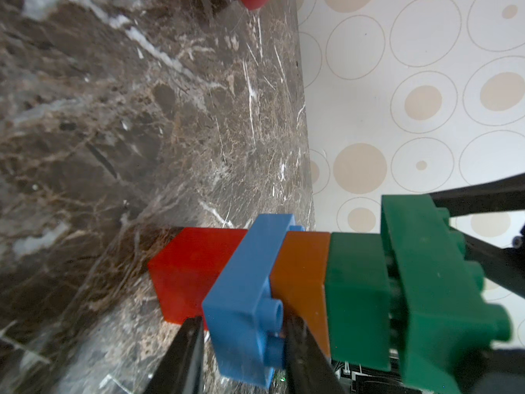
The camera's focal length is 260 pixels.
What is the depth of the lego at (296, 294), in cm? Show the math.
Physical size ≈ 1.8 cm
Edges: (271, 294), (324, 294)
Apparent size = 324 - 271 = 53 px
Distance = focal length · physical size / apparent size = 260 · 1.8 / 53 = 8.8 cm
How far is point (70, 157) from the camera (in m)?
0.09
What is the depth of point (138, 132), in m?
0.12
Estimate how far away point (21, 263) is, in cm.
7.4
